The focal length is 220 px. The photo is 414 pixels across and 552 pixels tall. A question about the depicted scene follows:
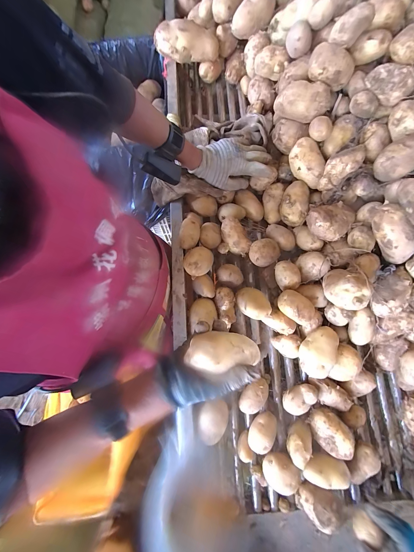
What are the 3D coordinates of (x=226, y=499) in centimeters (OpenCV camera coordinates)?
(3.6, 41.7, 41.5)

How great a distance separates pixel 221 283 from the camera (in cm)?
48.2

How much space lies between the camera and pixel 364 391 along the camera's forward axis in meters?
0.418

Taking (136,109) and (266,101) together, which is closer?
(136,109)

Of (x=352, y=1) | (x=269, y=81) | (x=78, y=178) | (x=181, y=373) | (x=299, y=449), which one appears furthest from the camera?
(x=269, y=81)

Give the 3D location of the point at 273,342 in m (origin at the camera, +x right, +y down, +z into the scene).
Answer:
(0.138, 0.138, 0.459)

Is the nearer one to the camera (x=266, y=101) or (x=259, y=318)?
(x=259, y=318)

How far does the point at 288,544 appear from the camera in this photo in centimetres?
39.2

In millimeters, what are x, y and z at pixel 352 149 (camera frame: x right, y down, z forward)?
(276, -240, 422)

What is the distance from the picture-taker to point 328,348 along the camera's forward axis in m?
0.398

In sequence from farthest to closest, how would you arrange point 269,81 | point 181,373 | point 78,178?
point 269,81, point 181,373, point 78,178

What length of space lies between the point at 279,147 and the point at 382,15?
10.38 inches

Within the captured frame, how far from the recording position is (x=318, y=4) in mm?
416

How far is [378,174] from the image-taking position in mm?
406

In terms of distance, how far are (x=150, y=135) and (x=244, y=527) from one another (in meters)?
0.699

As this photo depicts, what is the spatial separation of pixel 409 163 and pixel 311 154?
0.517 feet

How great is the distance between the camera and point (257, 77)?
55.6 cm

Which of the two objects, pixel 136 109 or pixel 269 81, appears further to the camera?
pixel 269 81

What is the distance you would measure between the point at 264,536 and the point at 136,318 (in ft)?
1.488

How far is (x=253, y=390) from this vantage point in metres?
0.414

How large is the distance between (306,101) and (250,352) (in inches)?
18.90

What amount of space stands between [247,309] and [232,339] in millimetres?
144

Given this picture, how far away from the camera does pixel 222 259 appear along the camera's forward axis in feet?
1.664
